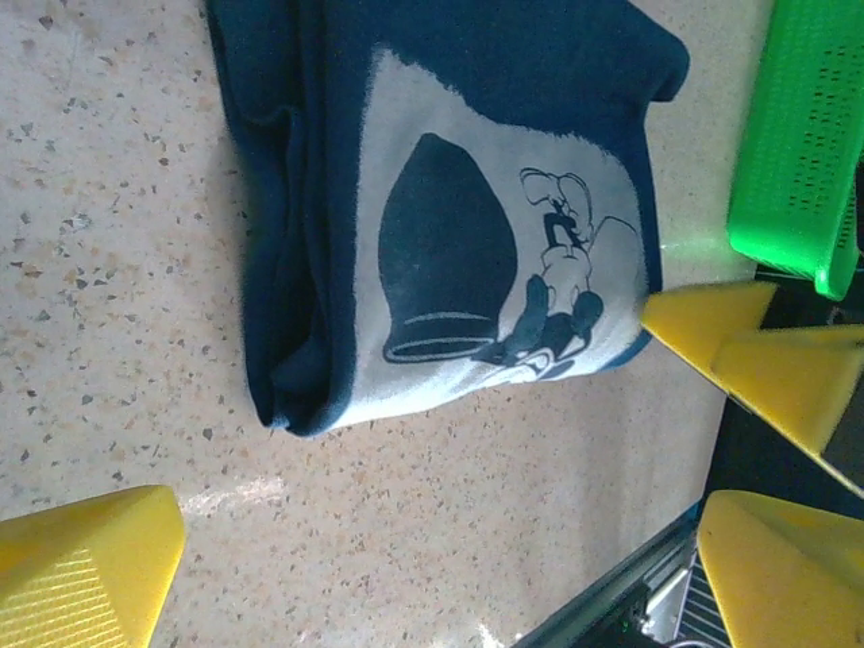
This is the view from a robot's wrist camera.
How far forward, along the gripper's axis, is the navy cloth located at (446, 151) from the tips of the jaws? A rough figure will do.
around 4 in
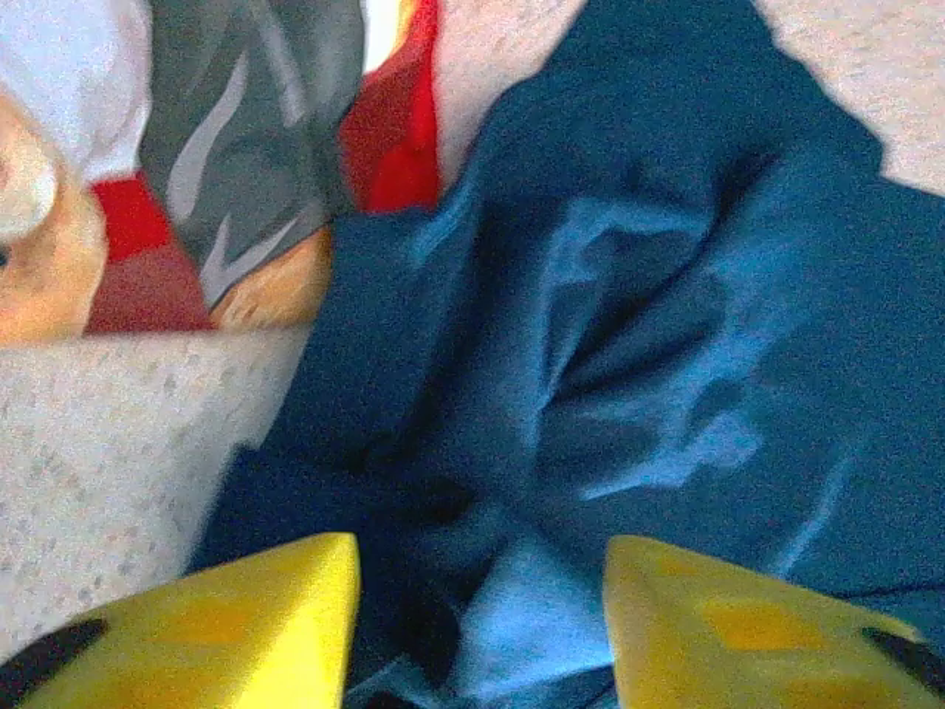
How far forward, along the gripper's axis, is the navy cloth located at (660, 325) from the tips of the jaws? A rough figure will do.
around 5 in
